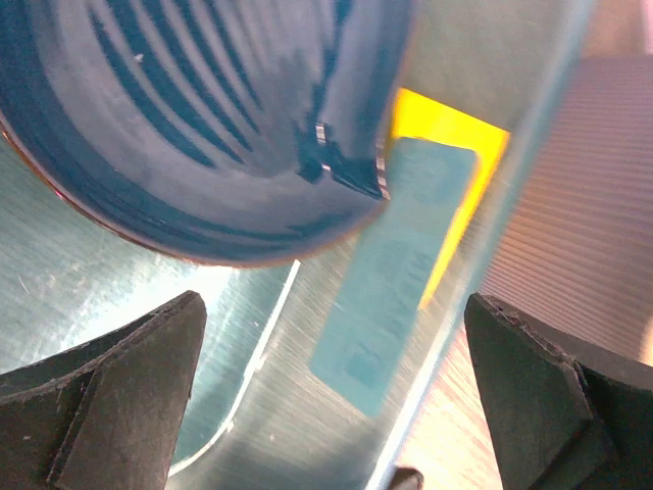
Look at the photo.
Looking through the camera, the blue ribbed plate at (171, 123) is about 0.178 m away.
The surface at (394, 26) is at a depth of 0.198 m.
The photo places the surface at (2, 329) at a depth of 0.171 m.
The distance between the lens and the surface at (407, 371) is 0.185 m.
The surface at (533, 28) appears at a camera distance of 0.277 m.
